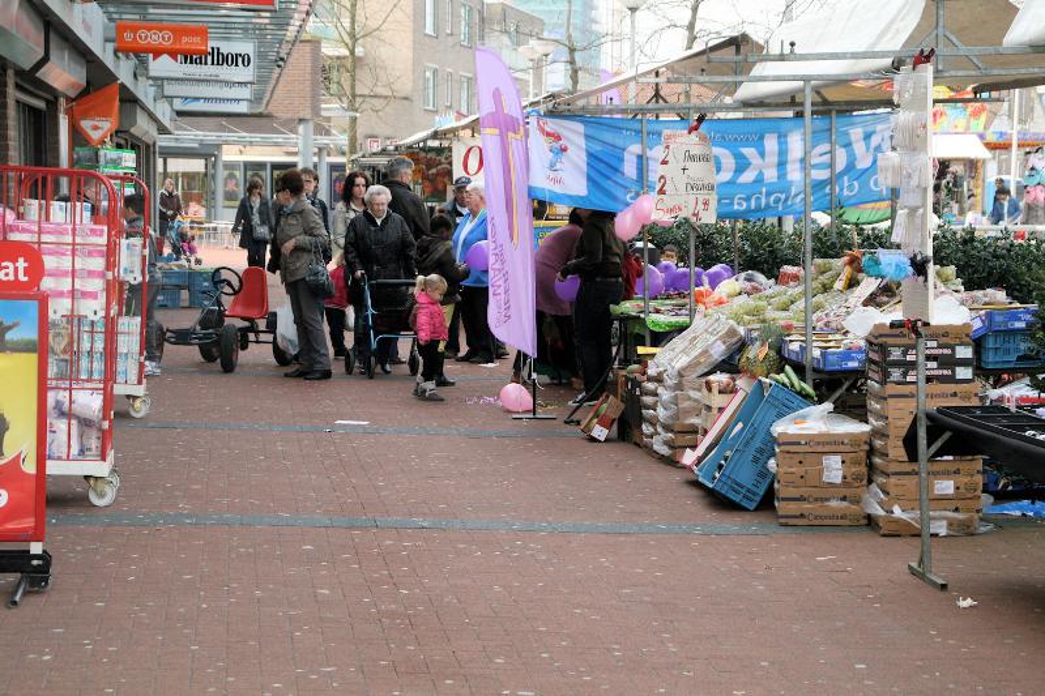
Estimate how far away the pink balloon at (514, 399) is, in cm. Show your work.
Edge pixels: (498, 398), (532, 398)
Real span ≈ 29.1 cm
Span in the image = 532 - 498 = 34 px
Focal length ≈ 1490 px
Distance from the camera = focal length * real span / span in the image = 1490 * 29.1 / 34 = 1275.3 cm
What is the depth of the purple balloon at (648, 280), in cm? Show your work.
Edge pixels: (651, 265), (651, 298)
Real span ≈ 31.3 cm
Span in the image = 298 - 265 = 33 px
Distance from the camera = focal length * real span / span in the image = 1490 * 31.3 / 33 = 1413.2 cm
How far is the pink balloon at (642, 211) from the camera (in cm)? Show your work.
Edge pixels: (643, 194), (643, 225)
Real span ≈ 25.0 cm
Span in the image = 225 - 194 = 31 px
Distance from the camera = focal length * real span / span in the image = 1490 * 25.0 / 31 = 1201.6 cm
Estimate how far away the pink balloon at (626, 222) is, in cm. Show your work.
Edge pixels: (618, 213), (634, 237)
Real span ≈ 23.9 cm
Span in the image = sqrt((634 - 618)^2 + (237 - 213)^2) = 29 px
Distance from the camera = focal length * real span / span in the image = 1490 * 23.9 / 29 = 1228.0 cm
